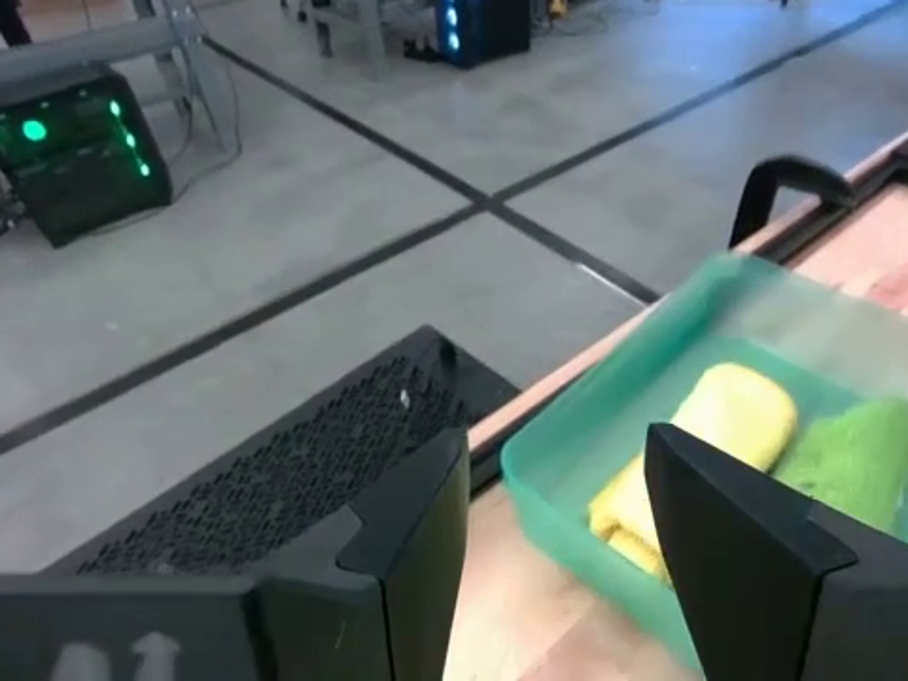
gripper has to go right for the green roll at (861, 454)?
Yes.
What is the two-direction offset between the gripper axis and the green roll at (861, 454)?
Right 18.0 cm / down 10.7 cm.
